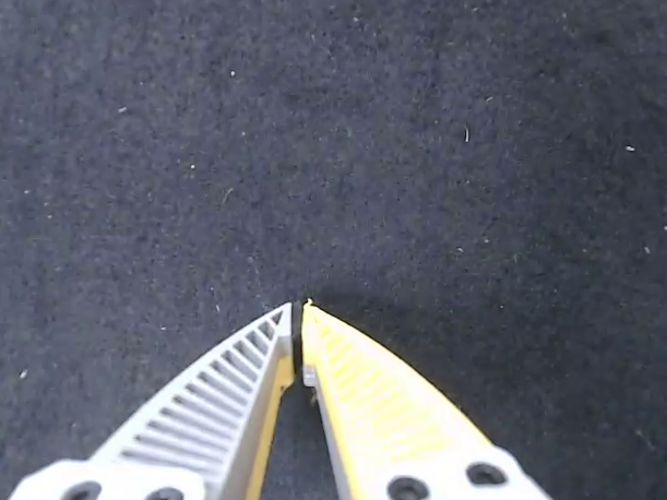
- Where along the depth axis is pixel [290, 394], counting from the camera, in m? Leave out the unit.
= 0.130
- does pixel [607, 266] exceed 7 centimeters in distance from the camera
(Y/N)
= Y
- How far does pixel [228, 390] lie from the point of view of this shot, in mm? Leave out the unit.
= 94
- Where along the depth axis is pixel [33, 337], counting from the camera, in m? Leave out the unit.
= 0.130
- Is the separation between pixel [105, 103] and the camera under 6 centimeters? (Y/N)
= N
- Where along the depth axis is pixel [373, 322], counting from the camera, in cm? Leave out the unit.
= 13.2
